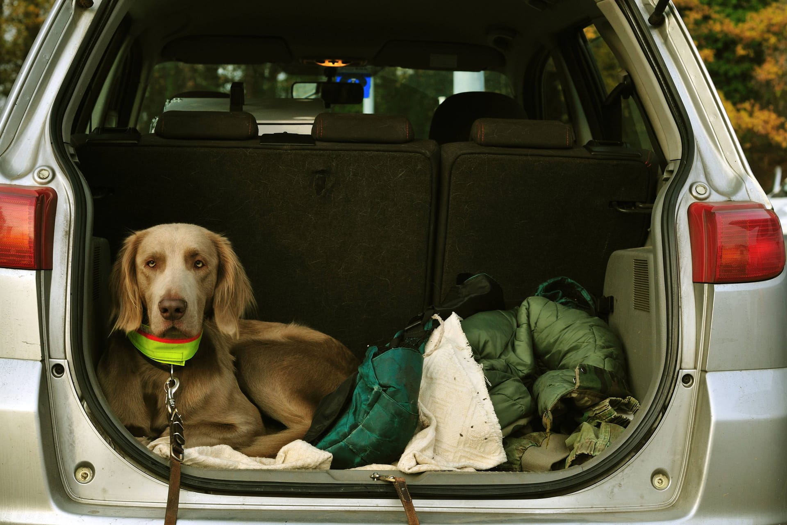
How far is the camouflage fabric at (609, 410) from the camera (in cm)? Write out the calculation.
Endpoints: (579, 423), (639, 403)
Physical span ≈ 20.1 cm
Span in pixels = √((639 − 579)² + (423 − 403)²) = 63 px
Focal length ≈ 780 px
Distance from the camera = focal length × physical span / span in pixels = 780 × 20.1 / 63 = 248.9 cm
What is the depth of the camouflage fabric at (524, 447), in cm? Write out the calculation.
Endpoints: (504, 450), (569, 450)
Physical span ≈ 20.3 cm
Span in pixels = 569 − 504 = 65 px
Distance from the camera = focal length × physical span / span in pixels = 780 × 20.3 / 65 = 243.6 cm
